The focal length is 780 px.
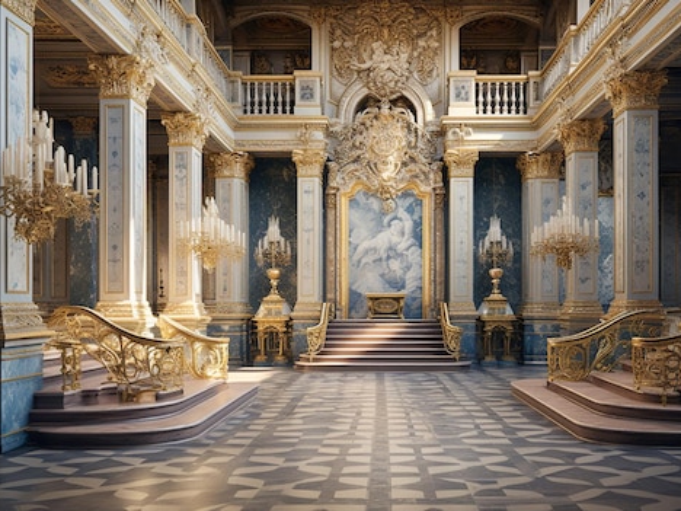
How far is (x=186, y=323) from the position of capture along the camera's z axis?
1404 cm

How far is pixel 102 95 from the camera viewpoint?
11.1 m

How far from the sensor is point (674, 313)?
1396 cm

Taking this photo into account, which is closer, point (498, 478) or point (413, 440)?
point (498, 478)

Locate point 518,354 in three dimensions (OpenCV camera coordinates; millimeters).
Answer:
(4192, 2327, 18092)

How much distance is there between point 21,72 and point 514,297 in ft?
45.2

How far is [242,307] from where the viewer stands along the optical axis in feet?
59.3

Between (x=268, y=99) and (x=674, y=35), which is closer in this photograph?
(x=674, y=35)

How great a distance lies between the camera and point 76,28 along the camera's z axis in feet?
32.1

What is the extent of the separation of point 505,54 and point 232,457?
618 inches

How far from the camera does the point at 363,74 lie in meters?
19.1

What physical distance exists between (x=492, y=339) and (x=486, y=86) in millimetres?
6261

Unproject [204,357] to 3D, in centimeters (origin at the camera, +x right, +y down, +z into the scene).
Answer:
(-225, 169, 1303)

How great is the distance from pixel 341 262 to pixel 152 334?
8359 millimetres

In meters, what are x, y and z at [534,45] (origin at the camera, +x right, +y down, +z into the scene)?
(4.94, -5.33, 19.54)

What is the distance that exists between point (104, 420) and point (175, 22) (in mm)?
7937

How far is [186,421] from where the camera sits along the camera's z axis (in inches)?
334

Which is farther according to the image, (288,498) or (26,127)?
(26,127)

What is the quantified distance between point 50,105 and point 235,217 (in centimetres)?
467

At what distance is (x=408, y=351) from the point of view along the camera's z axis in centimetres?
1688

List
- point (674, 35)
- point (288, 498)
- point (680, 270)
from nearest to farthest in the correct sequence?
point (288, 498)
point (674, 35)
point (680, 270)

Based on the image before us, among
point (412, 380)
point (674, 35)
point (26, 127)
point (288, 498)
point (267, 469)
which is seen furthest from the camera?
point (412, 380)

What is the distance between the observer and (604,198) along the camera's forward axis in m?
17.7
